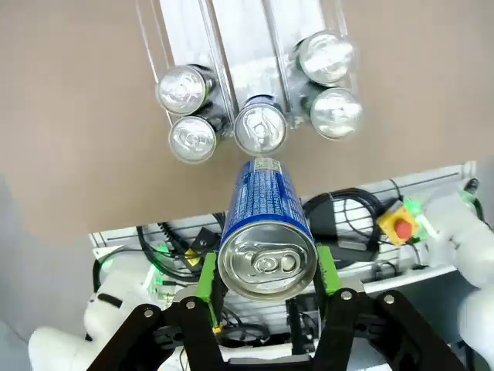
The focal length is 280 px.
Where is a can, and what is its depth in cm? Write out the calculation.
Location: (259, 127)
Edge pixels: (234, 135), (283, 116)
Apparent span = √((283 − 234)² + (135 − 116)²) = 53 px
Actual span ≈ 5.2 cm
Depth = focal length × actual span / apparent span = 280 × 5.2 / 53 = 27.5 cm
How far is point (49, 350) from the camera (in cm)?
36.6
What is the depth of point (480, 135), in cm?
37.9
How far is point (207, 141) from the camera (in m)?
0.287
